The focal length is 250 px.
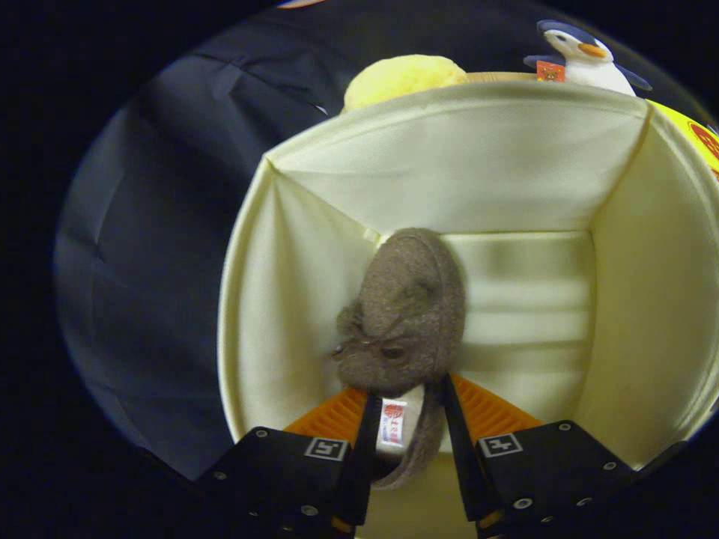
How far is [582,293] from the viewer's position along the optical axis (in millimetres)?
135

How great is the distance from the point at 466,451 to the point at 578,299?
0.549 feet

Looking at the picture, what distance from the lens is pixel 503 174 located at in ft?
0.331

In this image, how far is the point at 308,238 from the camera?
155 mm

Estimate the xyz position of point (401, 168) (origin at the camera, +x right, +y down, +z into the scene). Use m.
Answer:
(0.019, -0.059, 0.115)

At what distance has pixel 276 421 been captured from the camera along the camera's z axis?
4.51 inches

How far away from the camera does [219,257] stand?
57.2cm

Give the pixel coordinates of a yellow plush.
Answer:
(403, 78)

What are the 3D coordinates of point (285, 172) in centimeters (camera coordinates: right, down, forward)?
(-4.5, -6.4, 12.9)

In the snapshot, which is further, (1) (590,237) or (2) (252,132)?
(2) (252,132)

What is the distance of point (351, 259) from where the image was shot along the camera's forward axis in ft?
0.625

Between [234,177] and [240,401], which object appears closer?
[240,401]

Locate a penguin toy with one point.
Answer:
(586, 55)

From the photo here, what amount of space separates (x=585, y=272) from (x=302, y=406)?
24.2cm

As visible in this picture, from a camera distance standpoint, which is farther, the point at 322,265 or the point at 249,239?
the point at 322,265

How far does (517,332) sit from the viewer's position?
162 mm

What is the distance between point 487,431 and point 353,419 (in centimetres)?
5.8

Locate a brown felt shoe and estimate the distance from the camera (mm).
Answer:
(403, 315), 142 mm

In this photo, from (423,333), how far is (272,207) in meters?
0.121

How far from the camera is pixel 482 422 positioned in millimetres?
72

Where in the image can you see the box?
[642,299]
